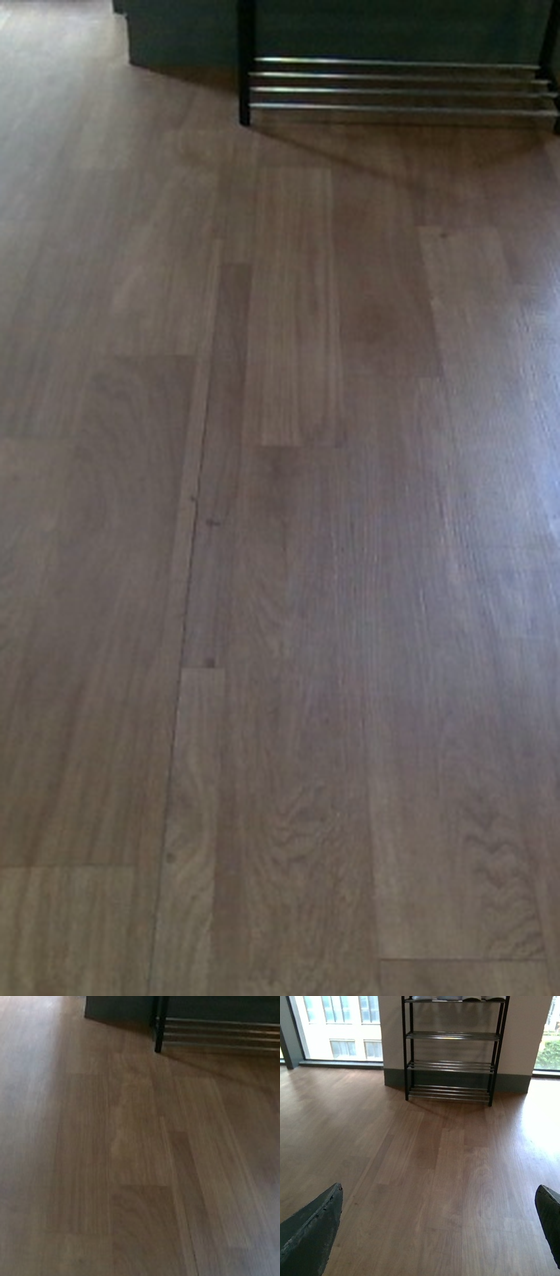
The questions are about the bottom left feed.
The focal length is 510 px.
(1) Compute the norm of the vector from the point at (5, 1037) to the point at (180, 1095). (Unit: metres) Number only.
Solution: 0.51
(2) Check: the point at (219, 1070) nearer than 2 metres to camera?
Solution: yes
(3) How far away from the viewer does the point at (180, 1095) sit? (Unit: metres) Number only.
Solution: 1.15
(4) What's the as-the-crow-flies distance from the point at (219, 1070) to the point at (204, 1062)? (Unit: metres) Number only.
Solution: 0.05
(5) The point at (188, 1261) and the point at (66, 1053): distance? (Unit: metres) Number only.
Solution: 0.69
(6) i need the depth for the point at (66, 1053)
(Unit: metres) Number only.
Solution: 1.27
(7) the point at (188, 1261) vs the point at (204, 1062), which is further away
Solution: point at (204, 1062)
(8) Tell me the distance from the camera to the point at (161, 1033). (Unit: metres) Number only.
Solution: 1.36
